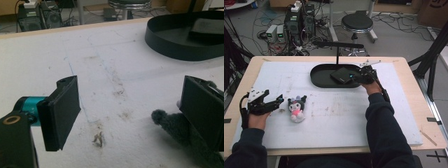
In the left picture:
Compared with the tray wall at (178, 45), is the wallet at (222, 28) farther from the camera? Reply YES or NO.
YES

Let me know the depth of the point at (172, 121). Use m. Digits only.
0.151

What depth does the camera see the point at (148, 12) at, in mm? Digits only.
2332

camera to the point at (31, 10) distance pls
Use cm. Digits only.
127.7

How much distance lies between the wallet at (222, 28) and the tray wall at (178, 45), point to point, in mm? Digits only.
163

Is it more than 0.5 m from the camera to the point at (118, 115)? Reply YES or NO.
NO

